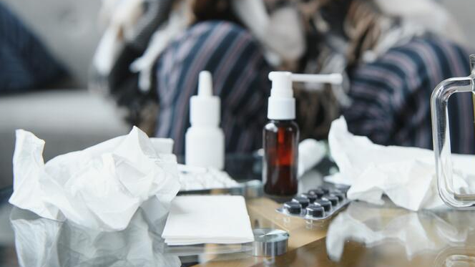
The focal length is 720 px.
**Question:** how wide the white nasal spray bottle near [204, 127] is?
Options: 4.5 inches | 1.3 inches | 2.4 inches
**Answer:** 1.3 inches

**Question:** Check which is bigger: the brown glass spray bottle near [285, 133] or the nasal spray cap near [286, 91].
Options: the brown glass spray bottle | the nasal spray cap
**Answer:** the brown glass spray bottle

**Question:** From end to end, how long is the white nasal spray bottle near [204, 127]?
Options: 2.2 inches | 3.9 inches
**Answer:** 3.9 inches

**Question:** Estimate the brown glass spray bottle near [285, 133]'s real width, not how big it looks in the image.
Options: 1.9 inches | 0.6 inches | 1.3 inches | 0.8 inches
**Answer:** 1.3 inches

